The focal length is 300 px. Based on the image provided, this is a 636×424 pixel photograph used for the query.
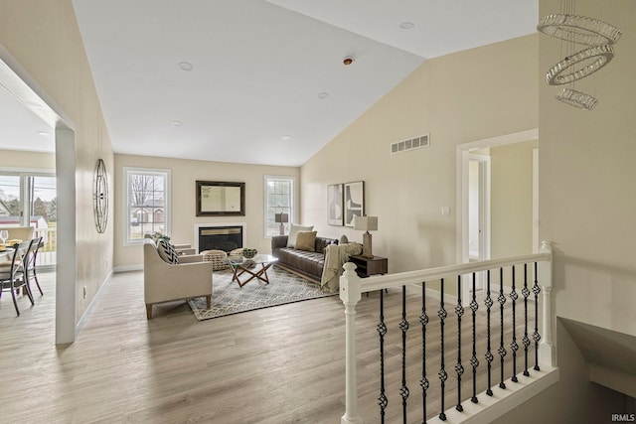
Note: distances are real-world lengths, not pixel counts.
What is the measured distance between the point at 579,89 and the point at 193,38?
371cm

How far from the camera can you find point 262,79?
14.3 feet

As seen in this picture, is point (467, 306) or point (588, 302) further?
point (467, 306)

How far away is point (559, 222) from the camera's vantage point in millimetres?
2424

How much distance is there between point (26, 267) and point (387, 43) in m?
5.41

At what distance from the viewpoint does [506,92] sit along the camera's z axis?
3539 mm

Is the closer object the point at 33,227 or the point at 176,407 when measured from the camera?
the point at 176,407

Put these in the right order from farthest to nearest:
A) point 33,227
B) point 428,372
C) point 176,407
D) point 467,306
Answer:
1. point 33,227
2. point 467,306
3. point 428,372
4. point 176,407

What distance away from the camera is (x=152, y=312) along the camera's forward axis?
3.83 meters

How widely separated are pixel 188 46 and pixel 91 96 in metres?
1.54

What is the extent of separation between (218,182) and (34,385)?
543 cm

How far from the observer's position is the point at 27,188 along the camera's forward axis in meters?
6.15

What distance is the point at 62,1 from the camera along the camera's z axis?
2.69 meters

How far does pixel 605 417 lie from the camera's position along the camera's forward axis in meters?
2.95

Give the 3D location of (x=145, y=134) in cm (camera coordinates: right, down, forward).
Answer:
(-318, -143, 559)

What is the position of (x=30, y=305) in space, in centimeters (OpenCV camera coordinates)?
(-392, 127, 413)

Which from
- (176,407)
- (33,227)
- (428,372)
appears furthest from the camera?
(33,227)

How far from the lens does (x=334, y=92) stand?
4.93 metres

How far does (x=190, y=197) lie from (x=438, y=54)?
5.76m

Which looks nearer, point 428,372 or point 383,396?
point 383,396

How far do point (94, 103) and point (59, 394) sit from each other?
362 cm

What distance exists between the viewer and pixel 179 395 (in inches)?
85.3

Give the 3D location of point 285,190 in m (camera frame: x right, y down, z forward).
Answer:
(-0.88, -0.60, 8.27)
